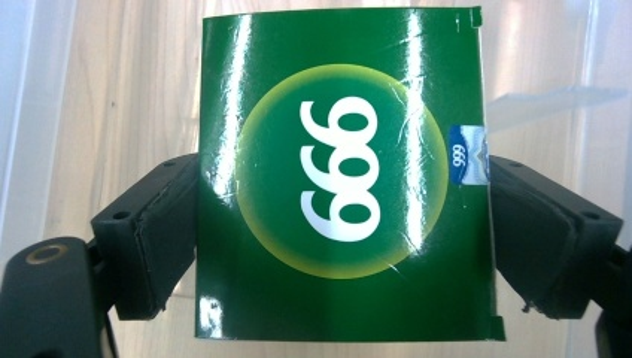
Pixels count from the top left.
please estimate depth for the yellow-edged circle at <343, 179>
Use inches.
I'd say 3.4 inches.
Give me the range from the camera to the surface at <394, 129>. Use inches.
Approximately 3.4 inches.
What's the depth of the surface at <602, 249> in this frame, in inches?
The camera is 2.6 inches from the surface at <602, 249>.
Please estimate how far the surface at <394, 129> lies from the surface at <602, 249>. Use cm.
They're about 5.1 centimetres apart.
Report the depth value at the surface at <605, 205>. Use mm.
Maybe 167 millimetres.
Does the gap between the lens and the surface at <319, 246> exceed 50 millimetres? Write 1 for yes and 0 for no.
1
